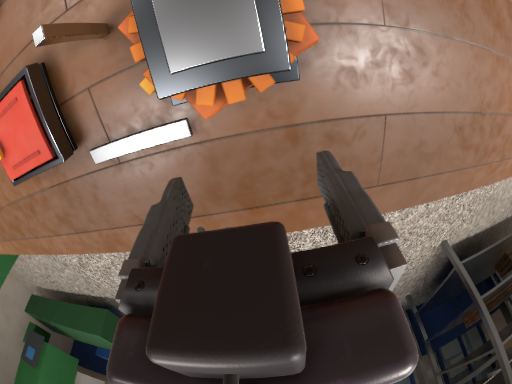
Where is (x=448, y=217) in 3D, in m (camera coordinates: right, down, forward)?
(2.008, 0.266, 1.722)

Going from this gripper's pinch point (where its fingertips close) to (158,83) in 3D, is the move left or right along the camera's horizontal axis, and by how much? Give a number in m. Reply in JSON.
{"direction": "left", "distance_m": 0.074}

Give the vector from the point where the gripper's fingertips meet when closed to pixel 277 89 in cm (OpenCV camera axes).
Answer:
(3.3, -12.9, 12.0)

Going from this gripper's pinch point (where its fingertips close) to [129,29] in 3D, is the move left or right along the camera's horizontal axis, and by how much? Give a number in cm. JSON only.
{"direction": "left", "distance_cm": 11.0}

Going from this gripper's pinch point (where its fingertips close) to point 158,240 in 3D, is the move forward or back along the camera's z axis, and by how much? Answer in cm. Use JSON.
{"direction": "back", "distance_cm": 5.3}

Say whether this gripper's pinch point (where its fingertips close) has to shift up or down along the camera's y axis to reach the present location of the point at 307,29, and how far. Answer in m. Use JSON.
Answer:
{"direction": "up", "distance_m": 0.140}

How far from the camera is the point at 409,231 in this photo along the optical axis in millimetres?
1778

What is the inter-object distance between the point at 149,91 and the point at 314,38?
171mm

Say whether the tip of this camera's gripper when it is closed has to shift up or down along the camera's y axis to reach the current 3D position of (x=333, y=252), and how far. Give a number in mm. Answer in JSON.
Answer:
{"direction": "down", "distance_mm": 28}

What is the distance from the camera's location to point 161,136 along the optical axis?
0.299 metres

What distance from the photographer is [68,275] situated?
6.988 feet

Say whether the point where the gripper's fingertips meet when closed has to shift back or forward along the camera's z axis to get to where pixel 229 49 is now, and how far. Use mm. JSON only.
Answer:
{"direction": "back", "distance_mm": 19}

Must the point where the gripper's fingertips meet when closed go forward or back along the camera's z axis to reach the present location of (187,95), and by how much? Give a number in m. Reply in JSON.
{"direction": "forward", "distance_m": 0.040}

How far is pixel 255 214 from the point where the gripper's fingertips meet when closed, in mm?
255

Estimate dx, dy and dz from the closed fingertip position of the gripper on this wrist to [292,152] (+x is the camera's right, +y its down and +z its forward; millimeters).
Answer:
(60, -52, 178)

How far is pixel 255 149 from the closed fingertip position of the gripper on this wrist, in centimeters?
18.2

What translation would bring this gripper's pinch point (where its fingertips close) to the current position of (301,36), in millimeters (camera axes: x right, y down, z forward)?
(43, -126, 1)

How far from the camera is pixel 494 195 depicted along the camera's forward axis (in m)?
1.601

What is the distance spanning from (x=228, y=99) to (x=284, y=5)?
0.331 feet
